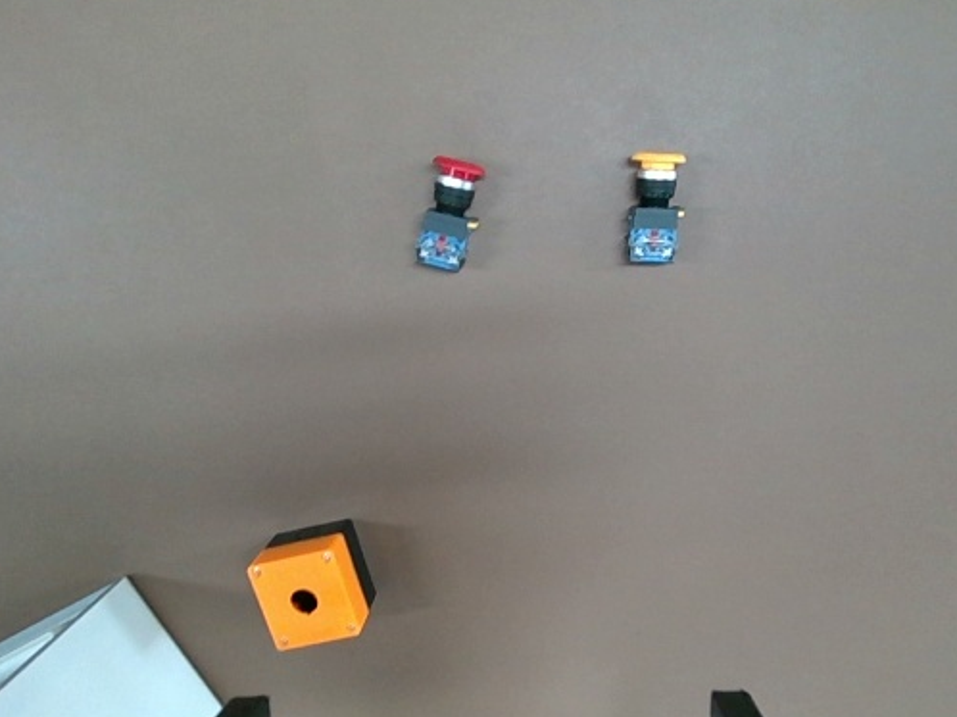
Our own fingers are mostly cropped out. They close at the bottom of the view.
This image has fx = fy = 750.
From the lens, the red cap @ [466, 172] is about 52.8 centimetres away.
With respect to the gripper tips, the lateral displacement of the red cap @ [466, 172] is 3.9 centimetres to the left.
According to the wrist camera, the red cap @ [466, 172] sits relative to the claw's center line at 20.3 centimetres up.
